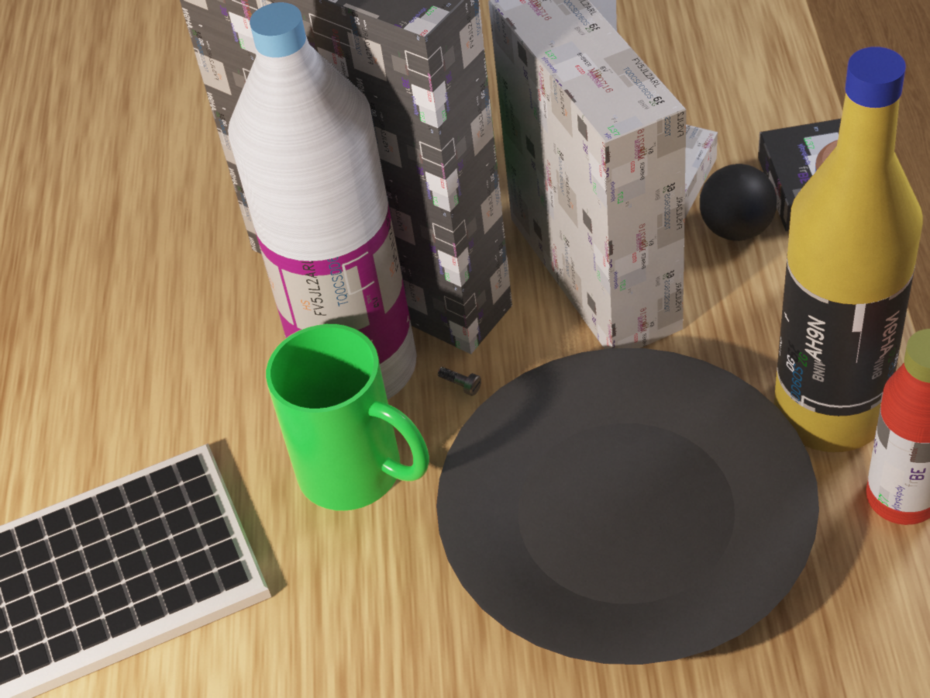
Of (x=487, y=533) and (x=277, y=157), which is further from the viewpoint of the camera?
(x=487, y=533)

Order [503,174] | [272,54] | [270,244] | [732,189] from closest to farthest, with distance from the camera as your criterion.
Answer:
[272,54] → [270,244] → [732,189] → [503,174]

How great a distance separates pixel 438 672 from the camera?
3.196 feet

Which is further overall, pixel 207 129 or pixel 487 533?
pixel 207 129

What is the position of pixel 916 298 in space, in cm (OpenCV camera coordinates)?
(59.1, -6.6, 206.3)

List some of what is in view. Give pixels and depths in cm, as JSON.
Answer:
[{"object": "mug", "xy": [348, 433], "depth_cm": 99.6}, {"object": "bottle", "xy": [319, 194], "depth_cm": 95.0}]

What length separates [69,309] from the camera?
3.936 feet

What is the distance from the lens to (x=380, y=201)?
0.997 m

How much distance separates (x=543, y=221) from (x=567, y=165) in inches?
4.12

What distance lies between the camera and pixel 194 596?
1.009 metres

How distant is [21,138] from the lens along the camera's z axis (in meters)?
1.332

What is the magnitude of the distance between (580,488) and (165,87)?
55.6cm

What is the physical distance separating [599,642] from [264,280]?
1.339 feet

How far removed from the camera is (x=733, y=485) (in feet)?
3.396

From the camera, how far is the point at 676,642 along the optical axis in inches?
37.44

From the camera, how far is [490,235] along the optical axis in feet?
3.555

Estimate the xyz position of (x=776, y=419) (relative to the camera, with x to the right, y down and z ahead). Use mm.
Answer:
(207, 47, 1046)

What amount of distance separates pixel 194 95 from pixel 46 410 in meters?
0.341
